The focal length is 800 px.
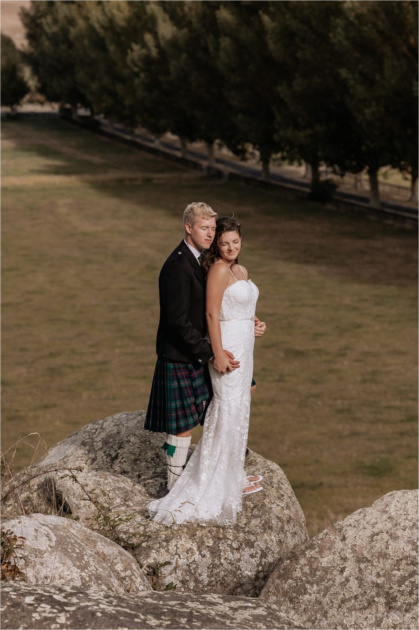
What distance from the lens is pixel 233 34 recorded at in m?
48.4

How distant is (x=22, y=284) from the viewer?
1241 inches

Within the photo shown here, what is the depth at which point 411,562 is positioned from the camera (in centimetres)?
545

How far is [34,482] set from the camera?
7.17m

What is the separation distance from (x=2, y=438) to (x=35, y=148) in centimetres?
6444

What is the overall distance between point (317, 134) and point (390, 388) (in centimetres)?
2498

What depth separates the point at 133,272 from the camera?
108 feet

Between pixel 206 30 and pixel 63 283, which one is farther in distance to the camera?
pixel 206 30

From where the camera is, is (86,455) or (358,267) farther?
(358,267)

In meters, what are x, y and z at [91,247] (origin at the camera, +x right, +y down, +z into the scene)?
(-5.66, -3.22, 38.12)

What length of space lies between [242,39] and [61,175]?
19.3m

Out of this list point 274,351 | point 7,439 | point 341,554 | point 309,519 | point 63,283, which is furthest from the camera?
point 63,283

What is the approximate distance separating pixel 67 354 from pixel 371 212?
24631mm

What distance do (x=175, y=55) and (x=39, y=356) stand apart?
38.5 meters

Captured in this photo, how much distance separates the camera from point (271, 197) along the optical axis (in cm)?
5031

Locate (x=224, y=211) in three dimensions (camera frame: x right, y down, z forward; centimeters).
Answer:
(84, -576, 4428)

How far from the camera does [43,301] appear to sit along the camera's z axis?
29.1 metres

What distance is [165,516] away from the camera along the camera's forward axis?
253 inches

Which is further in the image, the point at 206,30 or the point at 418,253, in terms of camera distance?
the point at 206,30

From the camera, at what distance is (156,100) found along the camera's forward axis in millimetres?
60312

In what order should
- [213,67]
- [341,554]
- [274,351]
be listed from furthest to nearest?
[213,67], [274,351], [341,554]

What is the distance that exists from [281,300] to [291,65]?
21.1m

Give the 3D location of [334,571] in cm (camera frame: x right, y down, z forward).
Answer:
(87, 179, 559)
